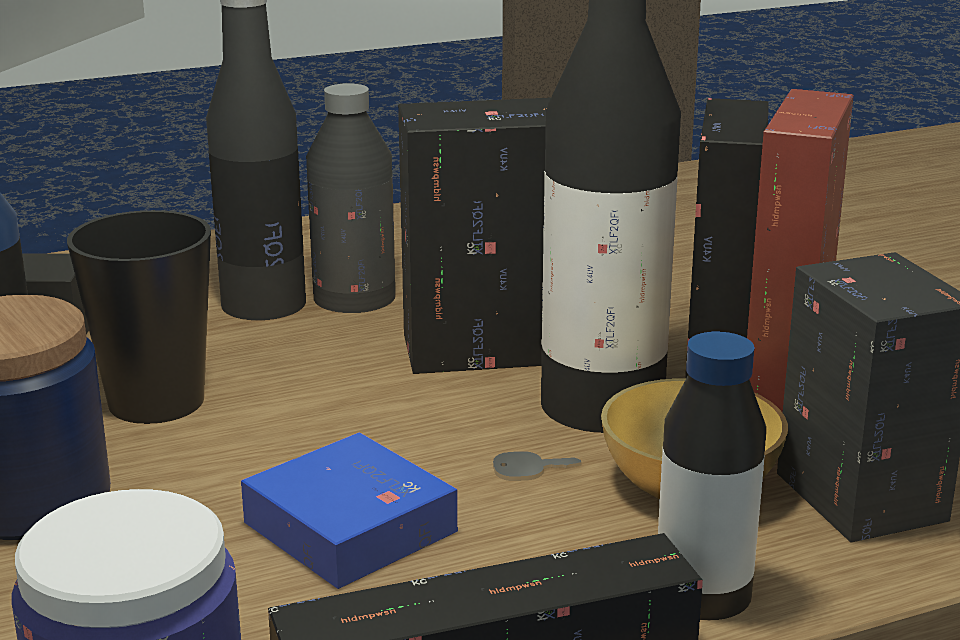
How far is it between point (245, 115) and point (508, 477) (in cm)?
31.3

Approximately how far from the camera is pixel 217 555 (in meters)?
0.588

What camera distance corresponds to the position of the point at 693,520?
68.7 centimetres

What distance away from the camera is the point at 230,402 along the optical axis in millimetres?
913

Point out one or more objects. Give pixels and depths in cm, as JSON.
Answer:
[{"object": "box", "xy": [726, 215], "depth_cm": 85.5}, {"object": "bottle", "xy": [715, 471], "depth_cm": 67.3}]

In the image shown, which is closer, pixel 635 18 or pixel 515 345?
pixel 635 18

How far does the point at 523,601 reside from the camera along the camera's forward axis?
64.9 centimetres

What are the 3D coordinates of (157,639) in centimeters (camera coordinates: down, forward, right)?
(12.2, 56.6, -12.3)

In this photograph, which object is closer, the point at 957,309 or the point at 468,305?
the point at 957,309

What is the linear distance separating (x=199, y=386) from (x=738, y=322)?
1.074 ft

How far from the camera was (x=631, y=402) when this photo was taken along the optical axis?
83.9 cm

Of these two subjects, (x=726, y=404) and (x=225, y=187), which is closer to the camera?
(x=726, y=404)

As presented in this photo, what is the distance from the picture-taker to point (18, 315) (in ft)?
2.528

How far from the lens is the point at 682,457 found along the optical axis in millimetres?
678

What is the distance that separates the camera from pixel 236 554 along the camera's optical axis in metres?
0.759

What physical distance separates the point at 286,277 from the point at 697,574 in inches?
17.57

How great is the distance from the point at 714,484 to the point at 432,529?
16.1cm

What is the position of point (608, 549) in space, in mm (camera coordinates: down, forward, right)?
(106, 686, 60)
